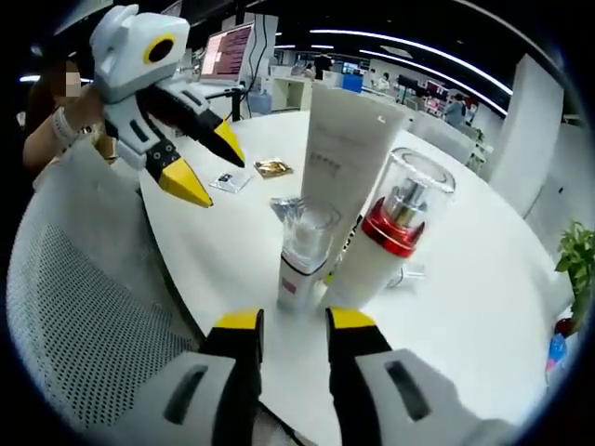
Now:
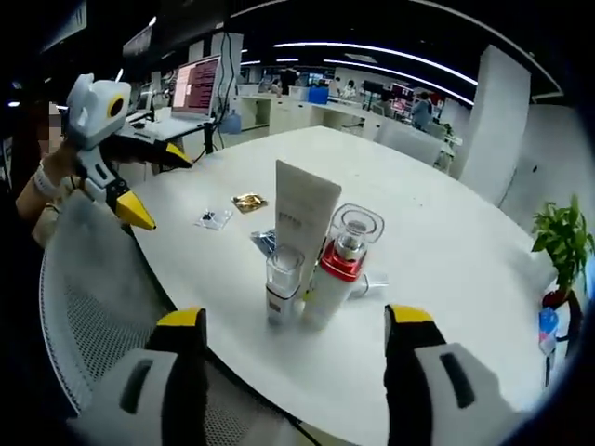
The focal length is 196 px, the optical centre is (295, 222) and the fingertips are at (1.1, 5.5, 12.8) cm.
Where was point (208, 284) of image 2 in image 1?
[212, 253]
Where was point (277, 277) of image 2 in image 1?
[300, 241]
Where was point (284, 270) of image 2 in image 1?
[312, 228]
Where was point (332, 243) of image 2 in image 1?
[380, 203]
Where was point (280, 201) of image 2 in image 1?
[314, 140]
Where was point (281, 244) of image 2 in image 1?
[309, 197]
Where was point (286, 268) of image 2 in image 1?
[315, 226]
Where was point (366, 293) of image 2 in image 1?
[399, 284]
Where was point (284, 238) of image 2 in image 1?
[315, 189]
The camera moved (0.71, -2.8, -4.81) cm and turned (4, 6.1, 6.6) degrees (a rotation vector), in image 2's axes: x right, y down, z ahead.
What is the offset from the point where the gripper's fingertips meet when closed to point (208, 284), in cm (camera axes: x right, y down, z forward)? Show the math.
Same point in image 1: (212, 253)
Lens distortion: too large to triangulate
Depth by eye ≈ 26.0 cm
Right of the camera ≈ -12.8 cm
Down from the camera ≈ 9.3 cm
From the fingertips = (right, down, depth) − fingertips = (-12.8, 9.3, 26.0) − (1.1, 5.5, 12.8) = (-13.9, 3.8, 13.2) cm
Between the fingers? no
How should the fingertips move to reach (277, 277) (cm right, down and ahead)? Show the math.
Same point in image 1: (300, 241)
Lens distortion: too large to triangulate
Depth by eye ≈ 16.2 cm
Right of the camera ≈ -1.5 cm
Down from the camera ≈ 4.7 cm
From the fingertips = (right, down, depth) − fingertips = (-1.5, 4.7, 16.2) − (1.1, 5.5, 12.8) = (-2.6, -0.8, 3.4) cm
Between the fingers? no
